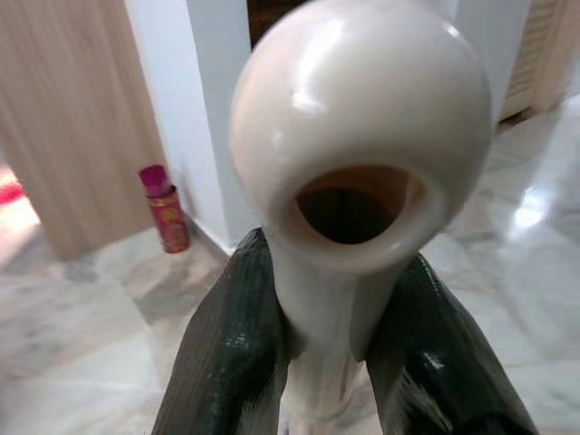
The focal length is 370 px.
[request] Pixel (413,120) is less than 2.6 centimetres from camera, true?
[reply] No.
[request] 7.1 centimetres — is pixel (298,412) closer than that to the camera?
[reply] No.
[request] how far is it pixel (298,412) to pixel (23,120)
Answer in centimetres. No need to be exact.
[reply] 122 centimetres.
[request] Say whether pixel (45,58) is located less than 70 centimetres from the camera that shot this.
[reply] No.
